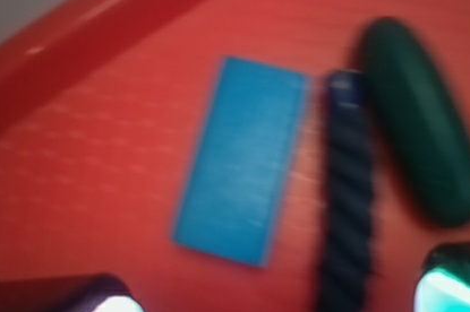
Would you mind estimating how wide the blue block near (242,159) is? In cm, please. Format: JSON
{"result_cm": 2.9}
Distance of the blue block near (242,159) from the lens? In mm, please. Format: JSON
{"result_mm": 115}
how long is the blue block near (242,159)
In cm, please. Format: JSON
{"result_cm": 6.1}
